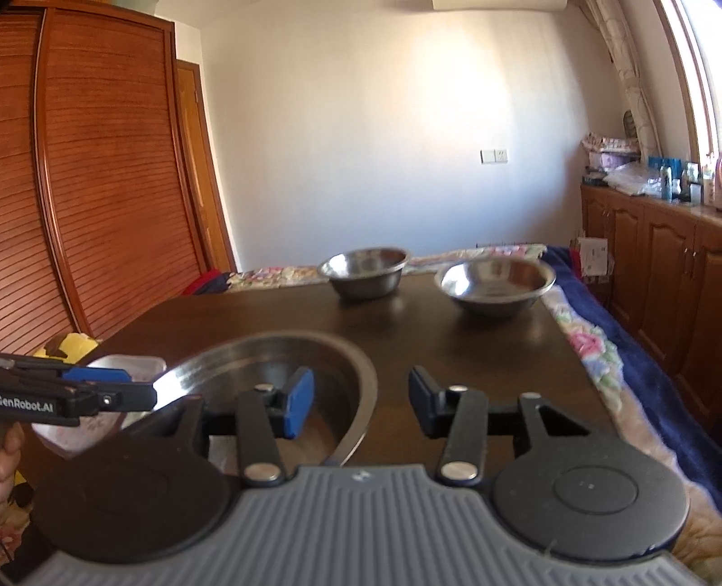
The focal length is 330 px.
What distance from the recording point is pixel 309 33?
168.5cm

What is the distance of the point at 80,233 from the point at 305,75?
168.6 cm

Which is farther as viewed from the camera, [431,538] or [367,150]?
[367,150]

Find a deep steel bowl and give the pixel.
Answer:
(365, 272)

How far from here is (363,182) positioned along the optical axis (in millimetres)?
2005

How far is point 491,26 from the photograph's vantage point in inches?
56.44

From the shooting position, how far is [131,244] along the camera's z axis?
0.977m

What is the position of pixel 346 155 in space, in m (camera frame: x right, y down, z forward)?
(-0.092, -0.853, 1.965)

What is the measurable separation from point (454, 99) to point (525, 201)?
74.8 centimetres

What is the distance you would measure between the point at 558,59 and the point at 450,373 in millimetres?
2192

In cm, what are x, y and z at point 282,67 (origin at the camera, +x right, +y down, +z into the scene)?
(-52.3, -150.1, 181.2)

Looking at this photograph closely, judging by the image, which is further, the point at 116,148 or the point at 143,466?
the point at 116,148

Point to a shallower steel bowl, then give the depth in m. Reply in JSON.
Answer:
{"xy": [494, 281], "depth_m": 0.357}

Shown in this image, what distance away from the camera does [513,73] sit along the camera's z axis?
152.9 centimetres

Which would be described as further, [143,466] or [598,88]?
[598,88]

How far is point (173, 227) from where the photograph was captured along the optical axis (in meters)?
1.191

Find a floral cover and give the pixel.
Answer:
(582,347)

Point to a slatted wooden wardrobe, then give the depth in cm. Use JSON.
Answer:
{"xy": [99, 179], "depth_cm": 81.2}

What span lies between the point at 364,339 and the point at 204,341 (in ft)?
0.674

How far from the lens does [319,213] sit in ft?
7.020

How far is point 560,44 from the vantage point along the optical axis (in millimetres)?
1349
